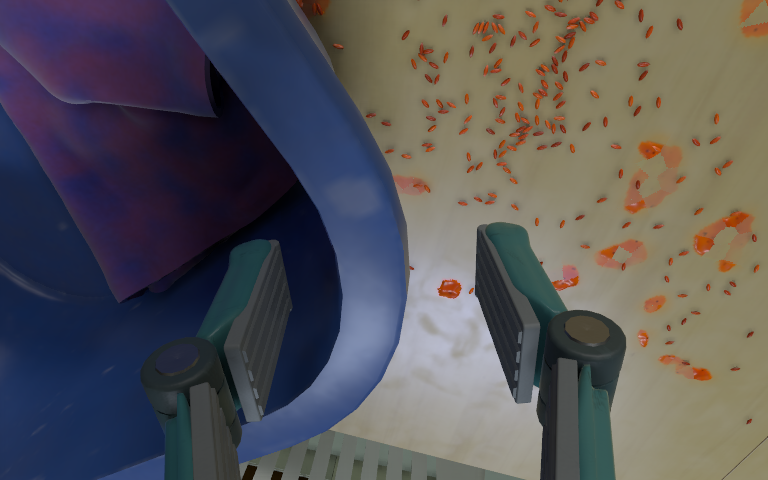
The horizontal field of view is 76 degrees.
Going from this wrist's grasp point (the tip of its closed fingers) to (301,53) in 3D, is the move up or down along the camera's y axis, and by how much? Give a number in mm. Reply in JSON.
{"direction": "up", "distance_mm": 54}

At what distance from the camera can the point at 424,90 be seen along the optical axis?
0.831ft

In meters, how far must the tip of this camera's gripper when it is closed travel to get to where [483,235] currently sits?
0.032

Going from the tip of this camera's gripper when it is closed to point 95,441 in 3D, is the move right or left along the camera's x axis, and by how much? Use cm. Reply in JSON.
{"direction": "left", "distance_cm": 13.1}

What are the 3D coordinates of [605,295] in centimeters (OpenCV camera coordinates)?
(13.7, 3.4, 30.5)

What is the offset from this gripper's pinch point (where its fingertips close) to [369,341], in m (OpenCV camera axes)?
(-0.004, 0.016, 0.009)

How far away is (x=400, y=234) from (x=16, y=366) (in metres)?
0.314

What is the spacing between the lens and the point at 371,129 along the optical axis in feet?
0.877

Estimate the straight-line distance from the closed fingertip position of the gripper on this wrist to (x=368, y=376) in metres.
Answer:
0.033

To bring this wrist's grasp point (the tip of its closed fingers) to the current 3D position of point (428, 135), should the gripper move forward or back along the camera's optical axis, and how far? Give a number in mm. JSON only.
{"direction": "forward", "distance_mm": 130}

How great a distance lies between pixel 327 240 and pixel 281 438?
0.257ft

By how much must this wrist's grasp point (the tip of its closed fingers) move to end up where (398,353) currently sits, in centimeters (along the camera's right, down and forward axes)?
(1.1, 6.7, 21.6)

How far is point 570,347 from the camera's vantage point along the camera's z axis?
9.5 cm

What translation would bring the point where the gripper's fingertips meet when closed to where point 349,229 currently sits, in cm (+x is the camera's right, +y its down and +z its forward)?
(-0.8, -1.7, -1.0)

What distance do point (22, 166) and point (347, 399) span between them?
0.270 m

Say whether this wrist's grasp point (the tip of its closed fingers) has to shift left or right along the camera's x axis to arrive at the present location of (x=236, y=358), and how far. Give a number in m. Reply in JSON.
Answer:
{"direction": "left", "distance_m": 0.031}

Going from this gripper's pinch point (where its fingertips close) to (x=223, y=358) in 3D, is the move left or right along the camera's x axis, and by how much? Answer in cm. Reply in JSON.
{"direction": "left", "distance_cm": 3.5}

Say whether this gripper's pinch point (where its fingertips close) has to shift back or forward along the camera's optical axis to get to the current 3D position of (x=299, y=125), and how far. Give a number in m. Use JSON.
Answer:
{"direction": "back", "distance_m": 0.023}

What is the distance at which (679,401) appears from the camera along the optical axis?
34.4cm

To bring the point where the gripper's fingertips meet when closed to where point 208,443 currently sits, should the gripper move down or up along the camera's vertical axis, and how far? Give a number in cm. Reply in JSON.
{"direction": "down", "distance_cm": 2.0}
